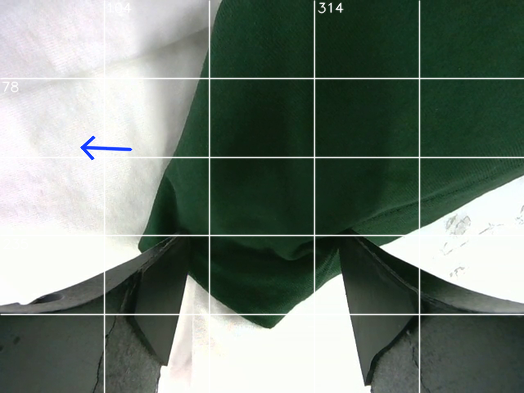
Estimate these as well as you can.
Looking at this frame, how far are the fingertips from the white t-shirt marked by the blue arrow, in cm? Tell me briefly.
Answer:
8.6 cm in a straight line.
